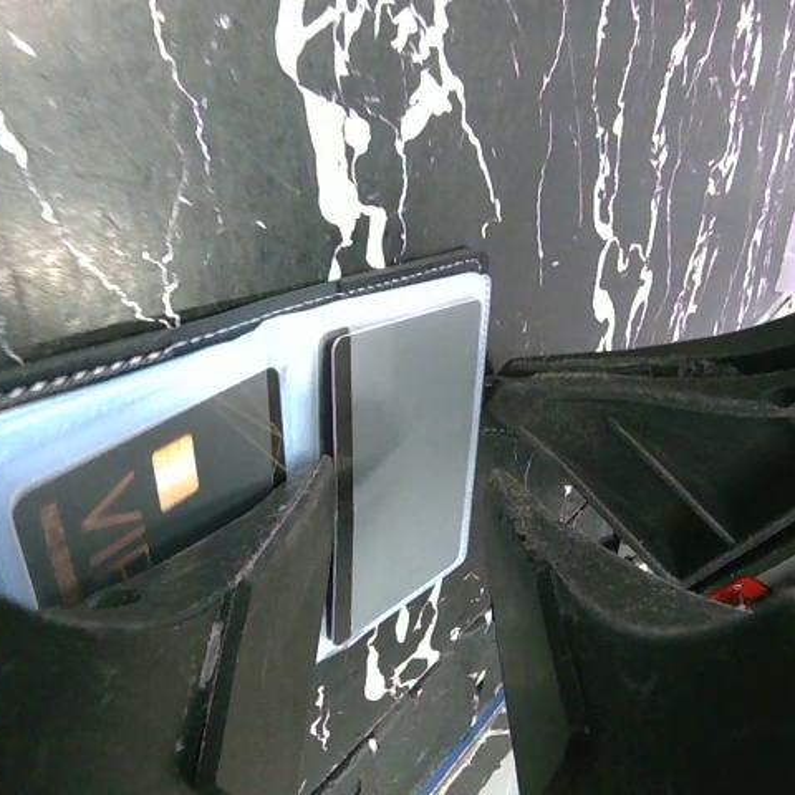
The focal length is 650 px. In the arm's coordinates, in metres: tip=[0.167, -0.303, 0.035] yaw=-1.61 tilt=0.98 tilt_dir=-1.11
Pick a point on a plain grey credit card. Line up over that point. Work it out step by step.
Plain grey credit card: pixel (406, 456)
Spot straight below the gripper: (361, 465)
Error right in the picture ~ 0.016 m
Error up in the picture ~ -0.004 m
Picture right, in the arm's axes = (cos(yaw), sin(yaw)) = (cos(-1.61), sin(-1.61)) = (-0.039, -0.999)
Picture up, in the arm's axes = (-sin(yaw), cos(yaw)) = (0.999, -0.039)
Move = error right * picture right + error up * picture up = 0.016 * (-0.039, -0.999) + (-0.004) * (0.999, -0.039) = (-0.005, -0.016) m
New position = tip + move = (0.167, -0.303) + (-0.005, -0.016) = (0.162, -0.319) m
Distance to move = sqrt((-0.005)**2 + (-0.016)**2) = 0.017 m
Lined up already (within 0.02 m)? 0.017 < 0.02, so yes
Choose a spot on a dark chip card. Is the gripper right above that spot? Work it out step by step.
Dark chip card: pixel (146, 487)
Spot straight below the gripper: (361, 465)
Error right in the picture ~ -0.053 m
Error up in the picture ~ 0.021 m (measured parallel to the ground, though from here the point appears below the landing spot)
Picture right, in the arm's axes = (cos(yaw), sin(yaw)) = (cos(-1.61), sin(-1.61)) = (-0.039, -0.999)
Picture up, in the arm's axes = (-sin(yaw), cos(yaw)) = (0.999, -0.039)
Move = error right * picture right + error up * picture up = -0.053 * (-0.039, -0.999) + 0.021 * (0.999, -0.039) = (0.023, 0.052) m
New position = tip + move = (0.167, -0.303) + (0.023, 0.052) = (0.190, -0.251) m
Distance to move = sqrt(0.023**2 + 0.052**2) = 0.057 m
Lined up (within 0.02 m)? 0.057 >= 0.02, so no
